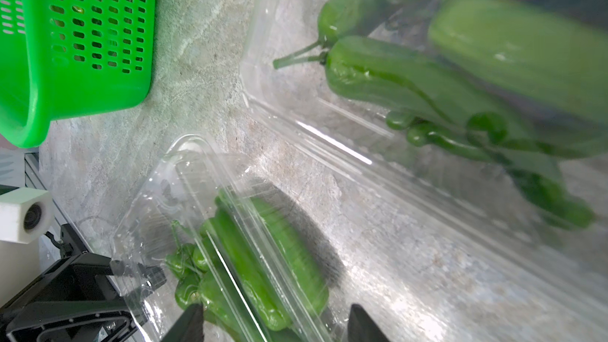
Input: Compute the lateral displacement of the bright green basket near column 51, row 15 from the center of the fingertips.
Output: Left by 142 mm.
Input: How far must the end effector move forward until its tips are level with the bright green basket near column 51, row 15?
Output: About 114 mm.
